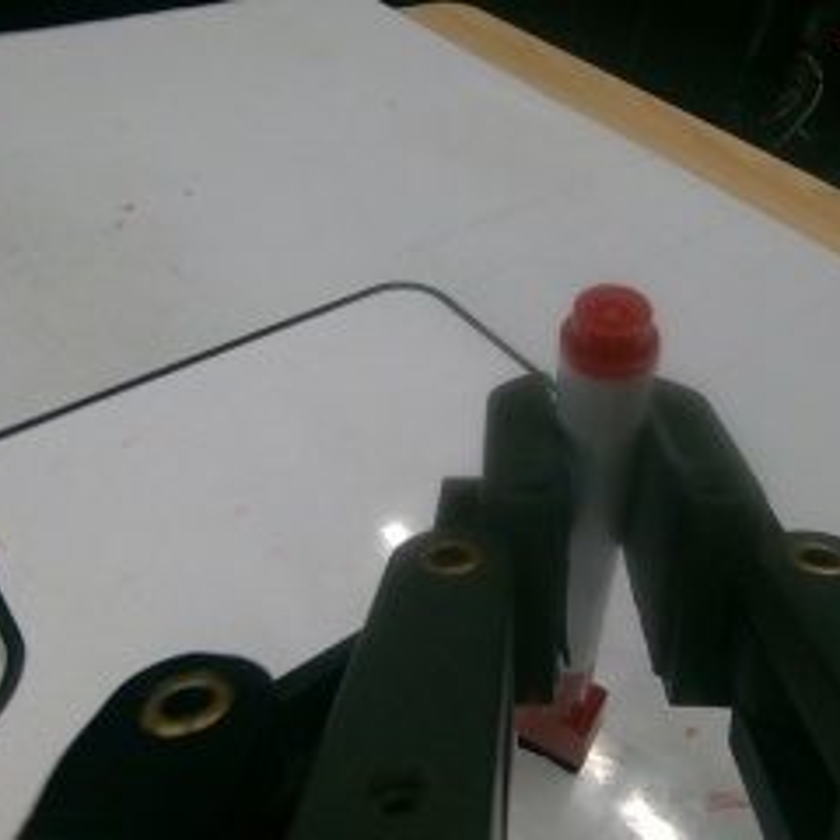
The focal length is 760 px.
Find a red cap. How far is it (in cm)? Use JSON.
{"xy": [607, 334], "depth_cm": 8.5}
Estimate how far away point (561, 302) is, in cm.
28.7
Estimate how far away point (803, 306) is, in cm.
30.4
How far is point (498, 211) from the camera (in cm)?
32.7
